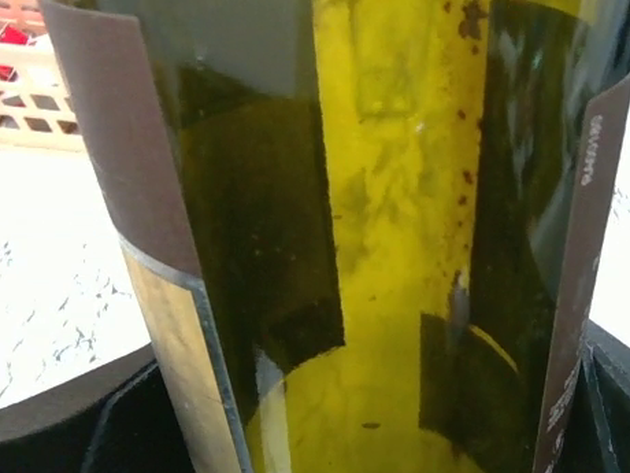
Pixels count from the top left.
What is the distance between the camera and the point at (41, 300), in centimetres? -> 36.8
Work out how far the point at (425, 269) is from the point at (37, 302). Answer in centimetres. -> 34.7
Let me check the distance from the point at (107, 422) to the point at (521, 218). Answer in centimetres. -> 6.2
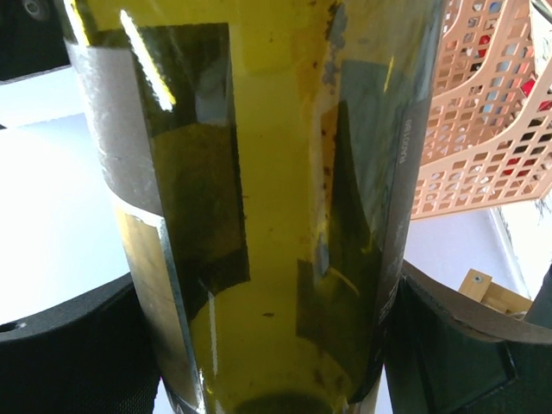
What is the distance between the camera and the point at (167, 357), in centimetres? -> 8.9
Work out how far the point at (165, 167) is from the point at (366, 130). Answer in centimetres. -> 3.4
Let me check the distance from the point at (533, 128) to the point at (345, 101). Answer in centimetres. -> 37.5
